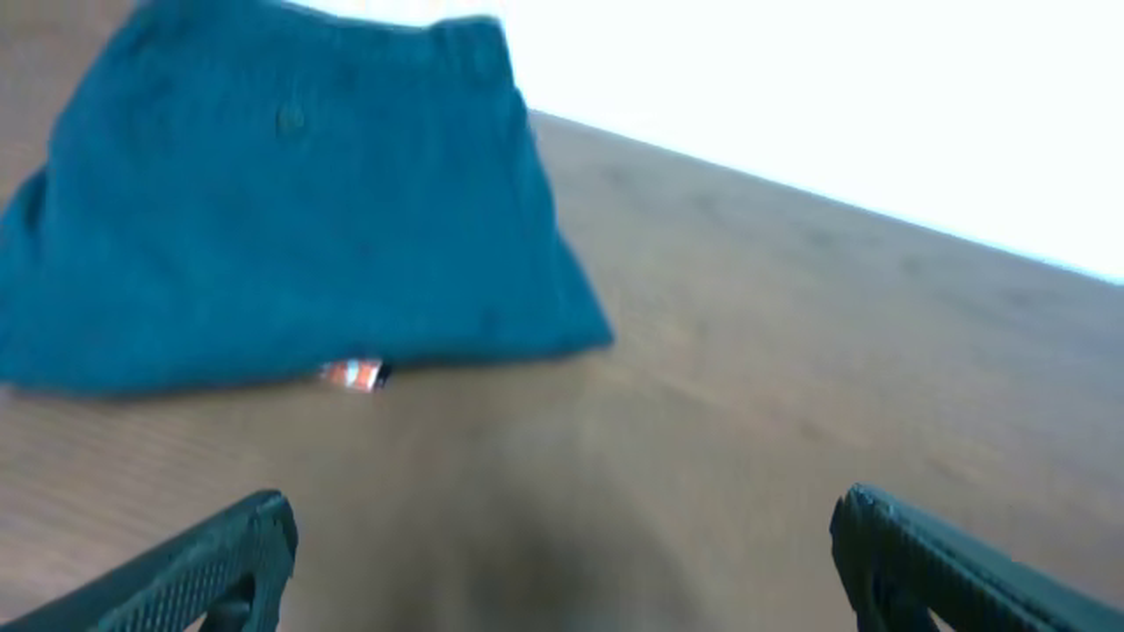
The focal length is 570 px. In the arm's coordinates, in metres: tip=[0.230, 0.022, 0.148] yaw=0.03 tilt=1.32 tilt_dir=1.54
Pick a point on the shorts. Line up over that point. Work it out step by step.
Shorts: at (334, 211)
Where the gripper would land: below the picture
Gap right in the picture ~ -0.100 m
Gap up in the picture ~ 0.204 m
Picture right, in the arm's axes = (cos(yaw), sin(yaw)) = (cos(0.03), sin(0.03)) = (1.000, 0.030)
Picture up, in the arm's axes = (-sin(yaw), cos(yaw)) = (-0.030, 1.000)
Move = gap right * picture right + gap up * picture up = -0.100 * (1.000, 0.030) + 0.204 * (-0.030, 1.000) = (-0.106, 0.201) m
New position = tip + move = (0.230, 0.022) + (-0.106, 0.201) = (0.124, 0.223) m
Length of the move = sqrt((-0.106)**2 + 0.201**2) = 0.227 m
Already lined up (within 0.02 m)? 0.227 >= 0.02, so no
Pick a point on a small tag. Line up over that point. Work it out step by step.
Small tag: at (353, 373)
Where the gripper would land: below the picture
Gap right in the picture ~ -0.076 m
Gap up in the picture ~ 0.150 m
Picture right, in the arm's axes = (cos(yaw), sin(yaw)) = (cos(0.03), sin(0.03)) = (1.000, 0.030)
Picture up, in the arm's axes = (-sin(yaw), cos(yaw)) = (-0.030, 1.000)
Move = gap right * picture right + gap up * picture up = -0.076 * (1.000, 0.030) + 0.150 * (-0.030, 1.000) = (-0.081, 0.148) m
New position = tip + move = (0.230, 0.022) + (-0.081, 0.148) = (0.149, 0.170) m
Length of the move = sqrt((-0.081)**2 + 0.148**2) = 0.169 m
Already lined up (within 0.02 m)? 0.169 >= 0.02, so no
